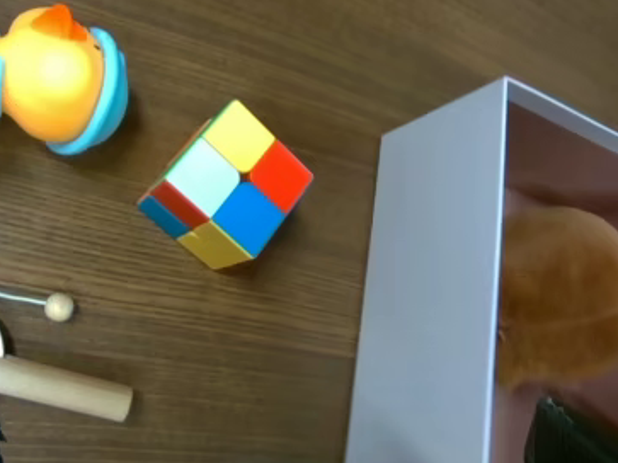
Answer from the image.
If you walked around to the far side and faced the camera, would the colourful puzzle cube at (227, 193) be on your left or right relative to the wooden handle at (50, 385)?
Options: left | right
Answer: left
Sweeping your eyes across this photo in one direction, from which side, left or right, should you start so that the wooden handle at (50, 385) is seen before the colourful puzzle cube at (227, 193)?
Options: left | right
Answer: left
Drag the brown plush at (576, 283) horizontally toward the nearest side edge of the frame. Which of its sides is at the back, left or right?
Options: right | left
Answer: left
